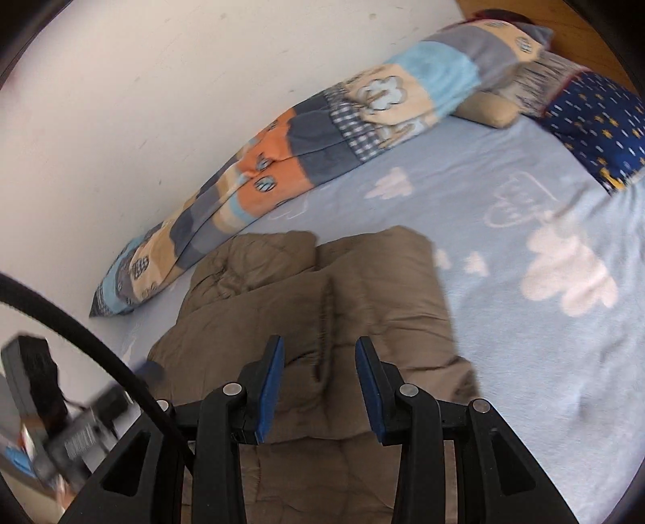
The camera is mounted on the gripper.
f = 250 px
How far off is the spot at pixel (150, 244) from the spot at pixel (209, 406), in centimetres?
86.0
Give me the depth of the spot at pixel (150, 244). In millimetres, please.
711
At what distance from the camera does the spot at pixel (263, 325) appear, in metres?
0.235
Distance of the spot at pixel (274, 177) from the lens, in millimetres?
517
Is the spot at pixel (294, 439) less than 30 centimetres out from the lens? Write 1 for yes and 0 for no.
1
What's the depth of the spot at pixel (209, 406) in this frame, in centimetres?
6.5
